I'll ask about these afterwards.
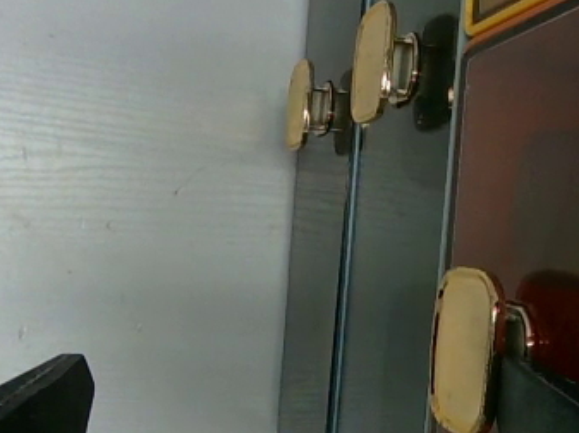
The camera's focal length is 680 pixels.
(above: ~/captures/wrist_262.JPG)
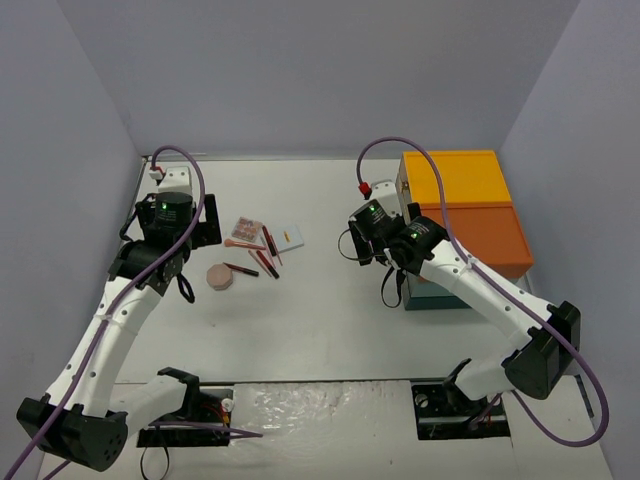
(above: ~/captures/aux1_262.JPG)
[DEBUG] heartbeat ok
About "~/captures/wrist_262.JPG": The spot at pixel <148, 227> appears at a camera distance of 32.7cm.
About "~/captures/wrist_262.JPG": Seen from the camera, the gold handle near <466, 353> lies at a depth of 15.4cm.
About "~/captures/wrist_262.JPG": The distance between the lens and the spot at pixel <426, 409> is 19.6cm.
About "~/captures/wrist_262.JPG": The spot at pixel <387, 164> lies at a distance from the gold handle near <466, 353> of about 9.9cm.
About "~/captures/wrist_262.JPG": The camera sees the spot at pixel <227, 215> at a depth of 33.9cm.
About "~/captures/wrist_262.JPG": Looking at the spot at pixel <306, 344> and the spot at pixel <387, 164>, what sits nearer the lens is the spot at pixel <387, 164>.
